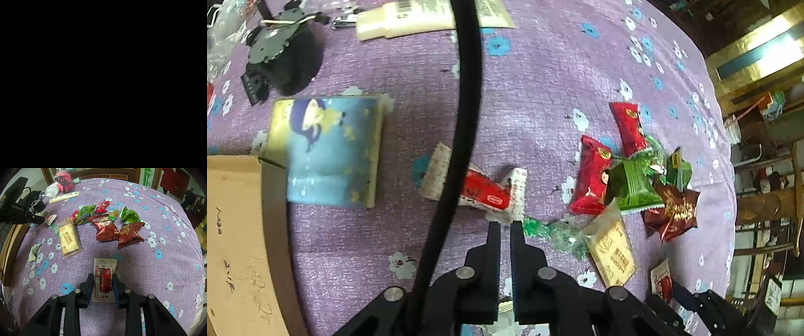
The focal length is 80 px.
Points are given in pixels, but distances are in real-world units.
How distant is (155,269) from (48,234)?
0.858ft

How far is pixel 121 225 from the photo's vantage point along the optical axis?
166mm

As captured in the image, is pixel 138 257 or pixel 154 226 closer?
pixel 138 257

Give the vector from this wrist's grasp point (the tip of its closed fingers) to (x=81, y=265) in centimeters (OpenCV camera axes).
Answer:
(-3.9, -1.9, 0.8)

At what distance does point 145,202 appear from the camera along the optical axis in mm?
206

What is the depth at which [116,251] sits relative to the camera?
0.143 metres

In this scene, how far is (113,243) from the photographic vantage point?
0.488 ft

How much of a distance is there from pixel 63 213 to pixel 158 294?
0.316 meters

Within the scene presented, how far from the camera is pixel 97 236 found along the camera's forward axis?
5.31 inches

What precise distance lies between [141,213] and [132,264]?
151 millimetres

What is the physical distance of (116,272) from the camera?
126 mm

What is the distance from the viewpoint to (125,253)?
0.459ft

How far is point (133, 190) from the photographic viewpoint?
23.7cm

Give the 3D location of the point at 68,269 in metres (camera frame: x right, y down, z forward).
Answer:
(-0.062, 0.027, 0.135)

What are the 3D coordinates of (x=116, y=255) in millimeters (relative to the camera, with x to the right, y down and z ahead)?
(25, 0, 139)

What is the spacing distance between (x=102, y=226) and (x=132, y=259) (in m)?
0.079

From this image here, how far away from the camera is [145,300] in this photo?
0.063m

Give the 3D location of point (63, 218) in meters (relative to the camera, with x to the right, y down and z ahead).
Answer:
(-0.111, -0.105, 0.191)

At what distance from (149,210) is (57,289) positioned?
1.028 ft

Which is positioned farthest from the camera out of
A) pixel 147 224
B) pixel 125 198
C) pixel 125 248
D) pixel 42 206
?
pixel 42 206

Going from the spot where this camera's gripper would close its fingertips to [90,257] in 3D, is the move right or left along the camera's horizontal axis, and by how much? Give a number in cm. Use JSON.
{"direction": "left", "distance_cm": 2.2}

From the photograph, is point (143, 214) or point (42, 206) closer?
point (143, 214)

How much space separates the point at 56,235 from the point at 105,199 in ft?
0.607

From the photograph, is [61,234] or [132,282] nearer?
[132,282]

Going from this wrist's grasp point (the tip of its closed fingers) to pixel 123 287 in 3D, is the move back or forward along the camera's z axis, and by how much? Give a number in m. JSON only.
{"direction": "back", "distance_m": 0.046}

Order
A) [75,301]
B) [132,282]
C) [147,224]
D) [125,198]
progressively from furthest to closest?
[125,198], [147,224], [132,282], [75,301]

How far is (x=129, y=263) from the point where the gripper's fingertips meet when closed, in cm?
5.0
